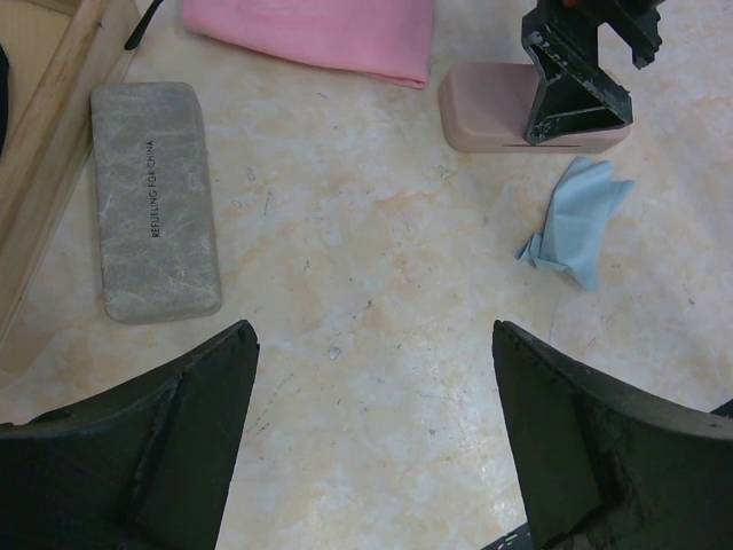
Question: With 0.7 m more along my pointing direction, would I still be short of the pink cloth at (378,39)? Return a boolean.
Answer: false

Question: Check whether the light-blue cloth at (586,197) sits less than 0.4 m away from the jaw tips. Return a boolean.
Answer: true

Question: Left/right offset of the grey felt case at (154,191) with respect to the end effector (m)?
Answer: 0.142 to the left

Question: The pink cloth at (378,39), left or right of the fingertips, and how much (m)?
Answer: 0.001 to the right

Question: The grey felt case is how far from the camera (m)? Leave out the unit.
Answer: 0.284

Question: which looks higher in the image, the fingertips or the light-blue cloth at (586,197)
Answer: the light-blue cloth at (586,197)

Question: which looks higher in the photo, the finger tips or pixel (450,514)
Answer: the finger tips

